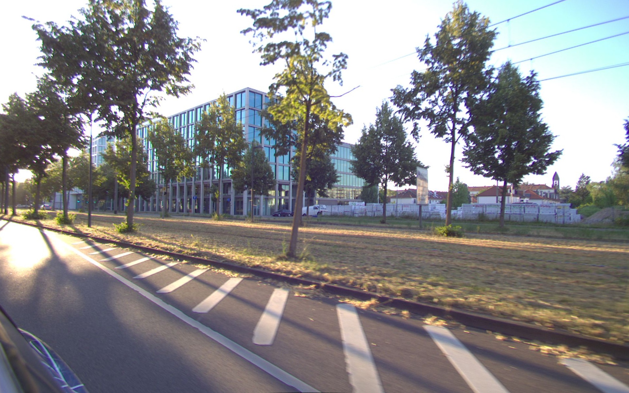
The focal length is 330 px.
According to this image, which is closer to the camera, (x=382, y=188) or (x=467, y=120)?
(x=467, y=120)

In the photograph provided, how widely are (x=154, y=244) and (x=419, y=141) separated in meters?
13.9

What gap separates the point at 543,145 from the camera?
22.7m

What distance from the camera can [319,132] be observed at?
805 inches

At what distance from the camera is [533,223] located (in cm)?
3222

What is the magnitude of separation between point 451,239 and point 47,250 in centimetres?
1526

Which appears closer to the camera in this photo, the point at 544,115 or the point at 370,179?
the point at 544,115

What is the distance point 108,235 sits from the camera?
13.4m

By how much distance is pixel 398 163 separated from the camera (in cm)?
3021

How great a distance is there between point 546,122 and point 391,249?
20.7m

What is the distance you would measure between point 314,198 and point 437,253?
2710 inches

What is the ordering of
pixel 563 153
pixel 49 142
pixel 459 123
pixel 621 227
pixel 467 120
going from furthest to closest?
pixel 621 227
pixel 563 153
pixel 49 142
pixel 459 123
pixel 467 120

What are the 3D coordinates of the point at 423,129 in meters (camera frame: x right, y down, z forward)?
(6.05, -3.44, 17.43)

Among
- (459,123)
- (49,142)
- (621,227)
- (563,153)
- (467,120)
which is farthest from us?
(621,227)

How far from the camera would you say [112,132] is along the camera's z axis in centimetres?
1353

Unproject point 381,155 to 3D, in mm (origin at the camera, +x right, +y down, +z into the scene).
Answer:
(6863, -3742, 31094)

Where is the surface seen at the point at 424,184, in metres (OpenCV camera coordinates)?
(9.54, -0.84, 27.08)

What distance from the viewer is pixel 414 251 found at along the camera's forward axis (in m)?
9.61

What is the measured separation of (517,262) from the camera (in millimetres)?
7861

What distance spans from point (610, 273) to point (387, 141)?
24.9m

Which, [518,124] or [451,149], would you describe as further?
[518,124]

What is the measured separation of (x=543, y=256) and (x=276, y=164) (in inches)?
2471

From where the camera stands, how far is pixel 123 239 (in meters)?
11.9
